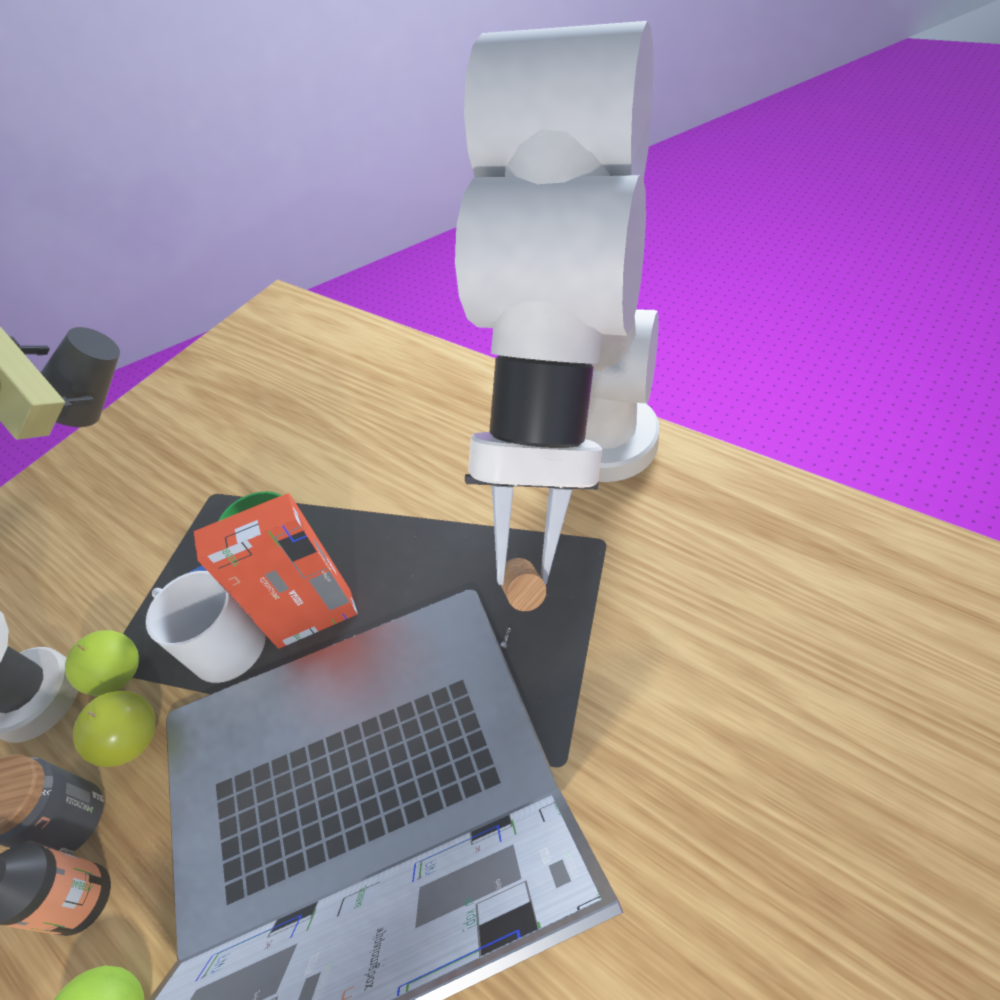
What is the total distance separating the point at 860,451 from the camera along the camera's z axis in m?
1.935

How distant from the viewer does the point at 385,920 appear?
0.489 m

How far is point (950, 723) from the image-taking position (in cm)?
60.9

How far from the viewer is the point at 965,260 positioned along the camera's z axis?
2.384m

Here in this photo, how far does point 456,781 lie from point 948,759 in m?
0.441

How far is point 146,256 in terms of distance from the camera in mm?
2523

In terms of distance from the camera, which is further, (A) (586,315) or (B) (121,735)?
(B) (121,735)

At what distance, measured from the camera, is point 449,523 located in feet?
2.746

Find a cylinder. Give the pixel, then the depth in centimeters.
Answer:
(523, 585), 50.6 centimeters

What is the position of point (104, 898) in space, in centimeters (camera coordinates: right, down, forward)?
(-36.6, 36.9, 61.9)

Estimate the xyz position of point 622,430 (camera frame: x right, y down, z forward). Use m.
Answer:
(0.148, -0.084, 0.810)

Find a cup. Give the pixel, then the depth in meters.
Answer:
[82,372], 0.860 meters

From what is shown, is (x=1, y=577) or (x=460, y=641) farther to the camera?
(x=1, y=577)

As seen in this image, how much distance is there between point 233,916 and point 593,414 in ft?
2.014

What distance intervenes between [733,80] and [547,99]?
3494mm

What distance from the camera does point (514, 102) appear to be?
42.8cm

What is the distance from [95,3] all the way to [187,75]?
0.289 meters

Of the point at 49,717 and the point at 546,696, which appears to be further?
the point at 49,717

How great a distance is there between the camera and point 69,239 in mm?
2371
